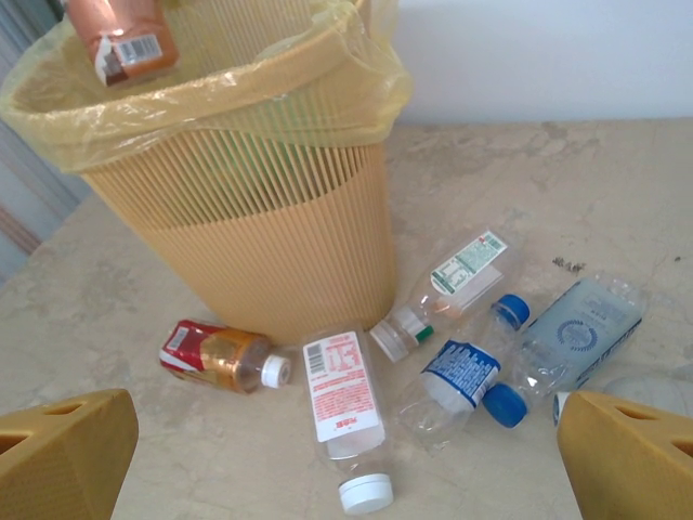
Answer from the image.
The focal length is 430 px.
If the photo is revealed on screen with an upward wipe, which of the white cap located at (x=366, y=493) or the blue cap located at (x=504, y=403) shows up first?
the white cap
If this photo were flipped left-to-right, on which side would the blue cap located at (x=504, y=403) appear, right or left?
left
Scanning the photo from the right edge inward, does the blue cap located at (x=504, y=403) show up later than the white cap located at (x=366, y=493)?
no
